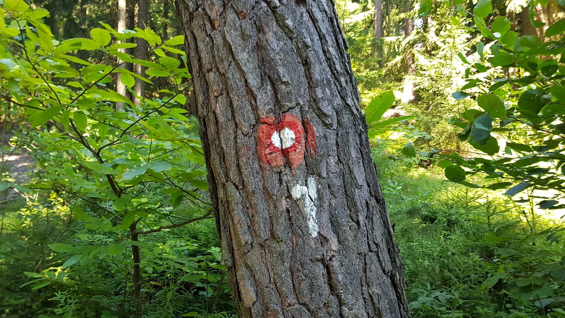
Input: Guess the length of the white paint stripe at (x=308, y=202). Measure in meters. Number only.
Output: 0.104
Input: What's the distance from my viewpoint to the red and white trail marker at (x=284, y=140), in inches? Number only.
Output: 25.7
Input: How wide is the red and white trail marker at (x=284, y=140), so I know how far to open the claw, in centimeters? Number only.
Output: 9.9
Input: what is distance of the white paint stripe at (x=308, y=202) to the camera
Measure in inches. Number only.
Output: 25.3
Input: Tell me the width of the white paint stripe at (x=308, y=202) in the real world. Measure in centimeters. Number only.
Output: 3.8
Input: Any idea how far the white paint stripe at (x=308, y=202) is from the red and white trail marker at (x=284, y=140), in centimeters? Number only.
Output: 11.5
